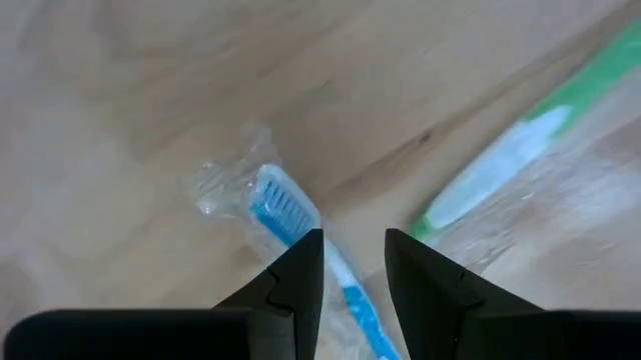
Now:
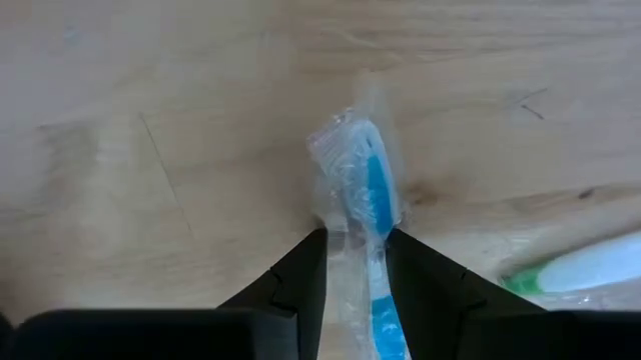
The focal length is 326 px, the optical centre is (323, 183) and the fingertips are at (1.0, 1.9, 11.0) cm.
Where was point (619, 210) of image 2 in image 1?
[462, 138]
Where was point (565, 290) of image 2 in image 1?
[450, 221]
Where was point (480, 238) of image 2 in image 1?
[370, 206]
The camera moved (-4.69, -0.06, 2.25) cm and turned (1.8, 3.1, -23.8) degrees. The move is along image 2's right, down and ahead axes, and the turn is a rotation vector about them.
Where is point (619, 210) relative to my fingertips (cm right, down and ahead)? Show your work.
Match in image 1: (462, 138)
Lens distortion: small
With the camera's turn undone = (462, 138) rotated by (-1.8, -3.1, 23.8) degrees = (446, 204)
Shift in x = 446 - 619 = -173 px
Pixels from centre = 446 - 323 = 123 px
Depth = (focal length * move right - pixels from centre * move ahead) / shift = (326 * (-4.69) - 123 * 2.25) / (-173) = (-1528.94 - 276.75) / (-173) = -1805.69 / (-173) = 10.4 cm
Right of the camera ≈ 9.6 cm
Down from the camera ≈ 0.9 cm
From the fingertips = (right, down, depth) - fingertips = (9.6, 0.9, 10.4) - (1.0, 1.9, 11.0) = (8.6, -1.0, -0.6) cm
Would the fingertips close on that exact spot? no
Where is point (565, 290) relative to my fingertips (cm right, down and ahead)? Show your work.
Match in image 1: (450, 221)
Lens distortion: small
With the camera's turn undone = (450, 221) rotated by (-1.8, -3.1, 23.8) degrees = (404, 274)
Shift in x = 404 - 565 = -161 px
Pixels from centre = 404 - 323 = 81 px
Depth = (focal length * move right - pixels from centre * move ahead) / shift = (326 * (-4.69) - 81 * 2.25) / (-161) = (-1528.94 - 182.25) / (-161) = -1711.19 / (-161) = 10.6 cm
Right of the camera = (x - centre x) * depth / focal length = (565 - 323) * 10.6 / 326 = 7.9 cm
Down from the camera = (y - centre y) * depth / focal length = (290 - 183) * 10.6 / 326 = 3.5 cm
From the fingertips = (right, down, depth) - fingertips = (7.9, 3.5, 10.6) - (1.0, 1.9, 11.0) = (6.9, 1.6, -0.4) cm
Would the fingertips close on that exact spot? no
